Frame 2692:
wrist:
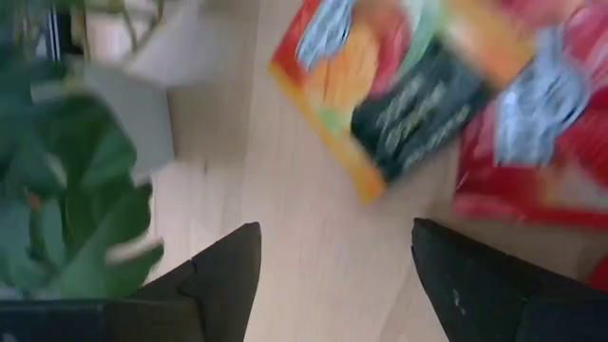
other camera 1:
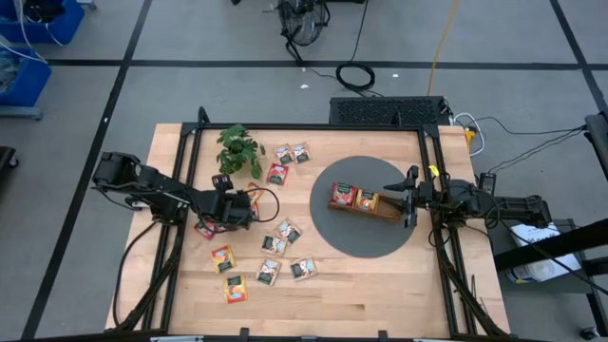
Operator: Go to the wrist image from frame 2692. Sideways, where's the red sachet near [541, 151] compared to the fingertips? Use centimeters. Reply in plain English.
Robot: Estimate: 5.3 centimeters right.
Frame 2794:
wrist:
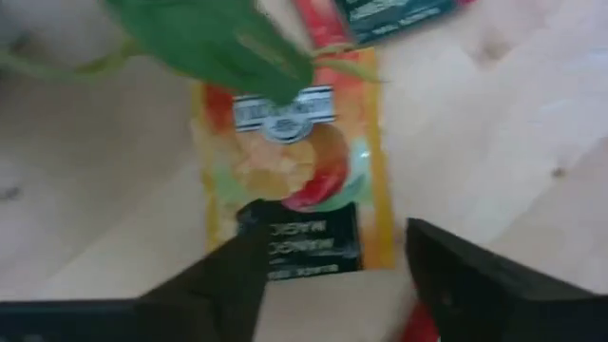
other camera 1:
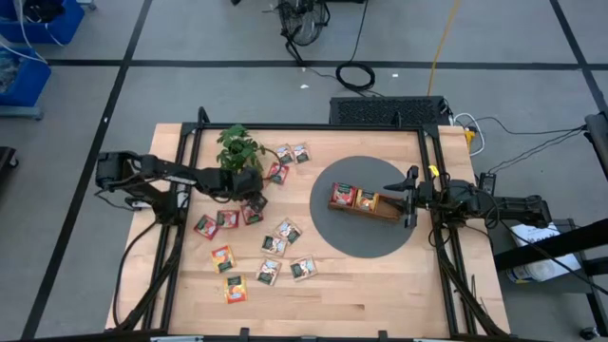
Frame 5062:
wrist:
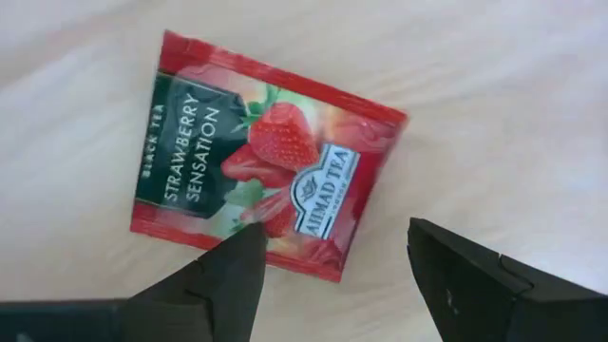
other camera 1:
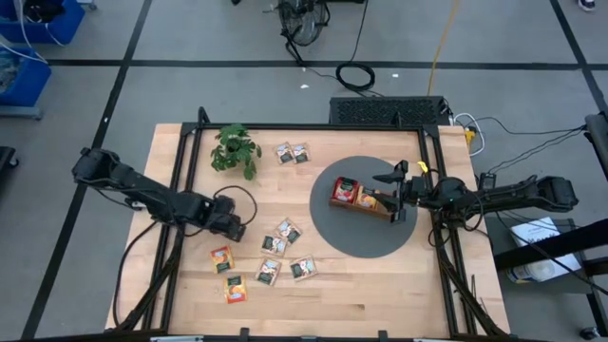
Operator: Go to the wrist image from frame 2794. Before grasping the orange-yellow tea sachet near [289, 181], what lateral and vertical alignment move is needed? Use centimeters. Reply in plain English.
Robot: Approximately 1.6 centimeters left and 1.7 centimeters up.
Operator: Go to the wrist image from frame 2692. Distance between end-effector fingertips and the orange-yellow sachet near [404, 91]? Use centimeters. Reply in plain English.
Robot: The fingertips are 5.2 centimeters from the orange-yellow sachet near [404, 91].
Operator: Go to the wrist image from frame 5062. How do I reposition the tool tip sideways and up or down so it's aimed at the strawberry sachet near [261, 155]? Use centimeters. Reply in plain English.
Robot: Move 2.4 centimeters left and 2.8 centimeters up.
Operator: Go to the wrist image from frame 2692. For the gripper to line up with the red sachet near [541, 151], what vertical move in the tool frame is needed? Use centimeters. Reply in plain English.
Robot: Offset is 3.3 centimeters up.
